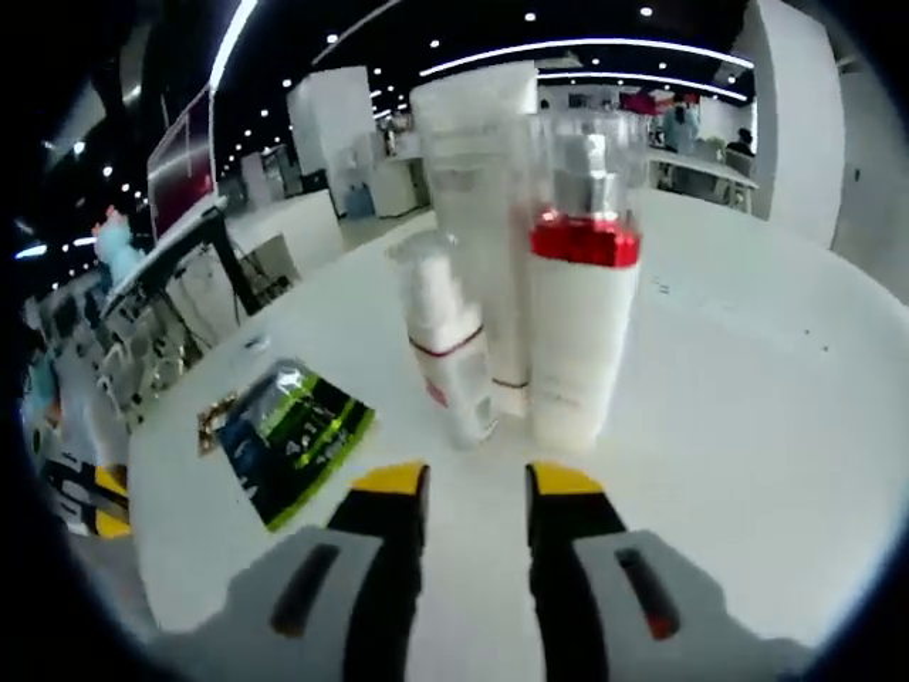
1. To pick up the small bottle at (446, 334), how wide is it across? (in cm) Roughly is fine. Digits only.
3
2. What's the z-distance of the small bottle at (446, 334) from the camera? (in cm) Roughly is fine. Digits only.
12
